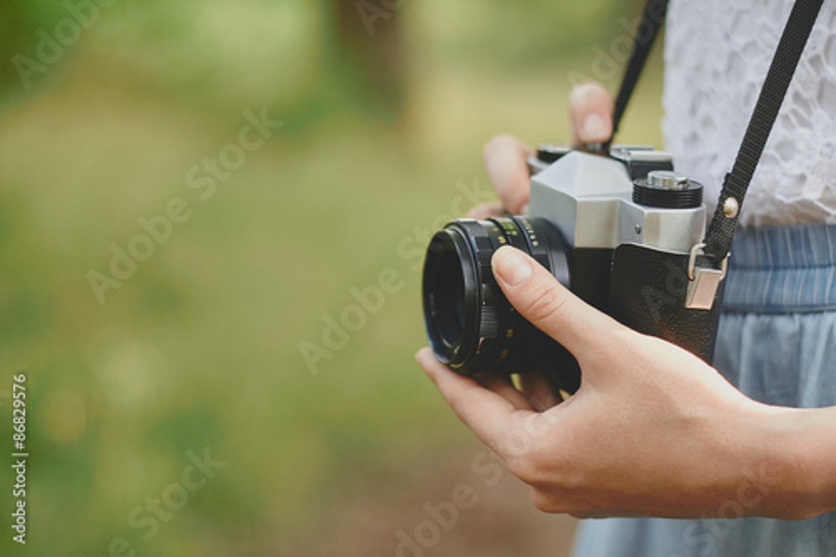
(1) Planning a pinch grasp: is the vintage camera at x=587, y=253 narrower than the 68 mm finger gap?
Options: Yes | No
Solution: No
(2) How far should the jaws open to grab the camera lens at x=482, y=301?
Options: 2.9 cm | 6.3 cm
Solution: 6.3 cm
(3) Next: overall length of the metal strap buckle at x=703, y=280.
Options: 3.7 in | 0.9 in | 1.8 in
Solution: 0.9 in
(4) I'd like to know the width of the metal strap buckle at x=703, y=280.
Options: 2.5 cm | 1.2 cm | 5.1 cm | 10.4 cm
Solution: 1.2 cm
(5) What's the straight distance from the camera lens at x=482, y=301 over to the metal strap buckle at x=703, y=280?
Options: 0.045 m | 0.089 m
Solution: 0.089 m
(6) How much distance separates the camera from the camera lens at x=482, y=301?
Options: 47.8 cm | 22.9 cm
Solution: 47.8 cm
